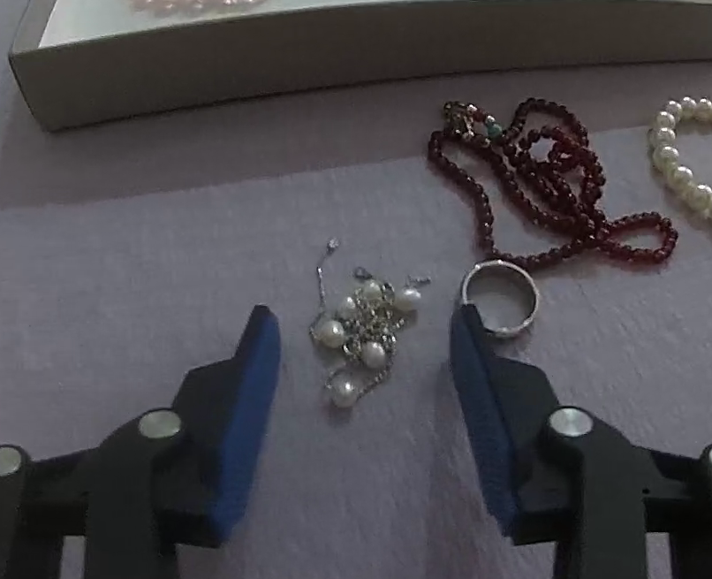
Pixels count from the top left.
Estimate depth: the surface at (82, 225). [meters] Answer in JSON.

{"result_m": 0.146}

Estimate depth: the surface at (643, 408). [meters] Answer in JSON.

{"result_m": 0.126}

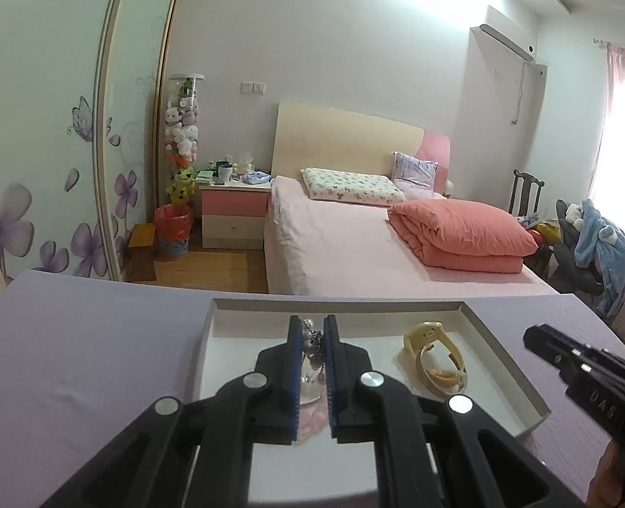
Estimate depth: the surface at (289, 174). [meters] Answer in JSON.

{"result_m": 2.063}

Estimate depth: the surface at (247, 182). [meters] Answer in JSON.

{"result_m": 1.834}

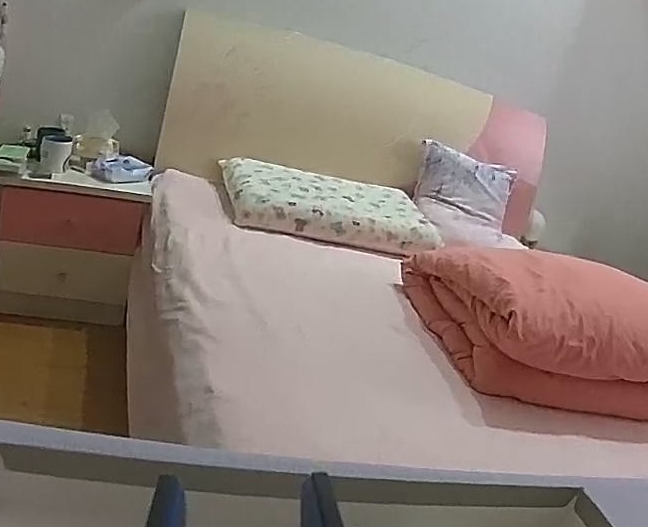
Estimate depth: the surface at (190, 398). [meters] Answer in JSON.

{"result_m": 0.943}

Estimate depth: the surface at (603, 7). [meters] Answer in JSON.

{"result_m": 2.338}

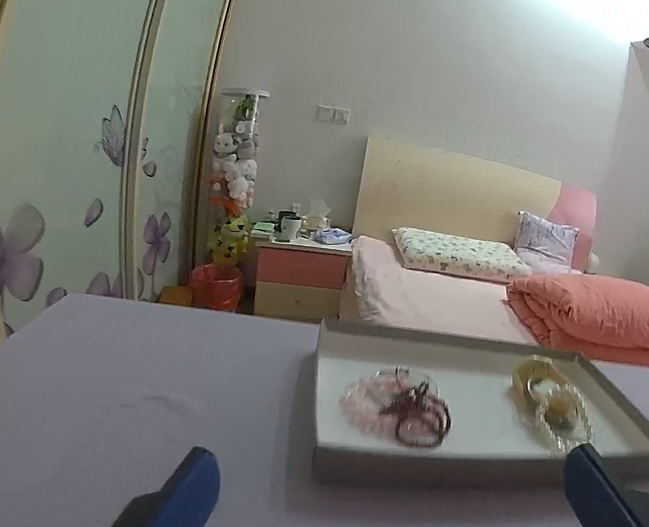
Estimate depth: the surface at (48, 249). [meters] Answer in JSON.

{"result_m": 0.966}

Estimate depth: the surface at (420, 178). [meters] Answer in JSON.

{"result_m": 2.224}

